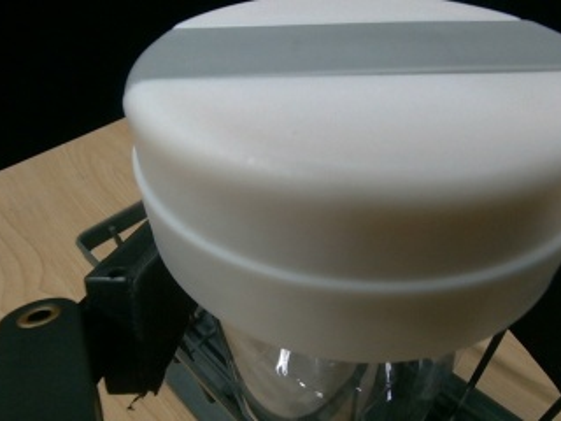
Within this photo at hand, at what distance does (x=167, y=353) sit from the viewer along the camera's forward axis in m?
0.080

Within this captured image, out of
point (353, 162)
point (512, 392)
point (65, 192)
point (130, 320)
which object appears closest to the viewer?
point (353, 162)

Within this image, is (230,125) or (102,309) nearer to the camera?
(230,125)

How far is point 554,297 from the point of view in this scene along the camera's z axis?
0.233ft

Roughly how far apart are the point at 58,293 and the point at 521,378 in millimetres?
305

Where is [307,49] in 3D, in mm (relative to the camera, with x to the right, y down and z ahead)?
(4, -26, 62)

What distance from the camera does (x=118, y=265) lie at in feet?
0.233

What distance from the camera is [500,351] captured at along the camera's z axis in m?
0.216

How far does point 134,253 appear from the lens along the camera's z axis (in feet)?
0.244

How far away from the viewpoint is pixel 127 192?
0.367 meters

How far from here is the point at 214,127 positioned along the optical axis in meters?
0.048

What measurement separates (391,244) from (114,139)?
458 mm

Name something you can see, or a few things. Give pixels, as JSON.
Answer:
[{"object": "clear jar", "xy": [326, 383]}]

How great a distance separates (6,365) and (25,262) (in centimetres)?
30.3

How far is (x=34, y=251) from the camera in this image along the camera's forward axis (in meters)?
0.318

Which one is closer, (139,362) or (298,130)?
(298,130)

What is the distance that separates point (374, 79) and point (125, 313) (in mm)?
57

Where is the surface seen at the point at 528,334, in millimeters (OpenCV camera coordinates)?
(53, 27, 79)
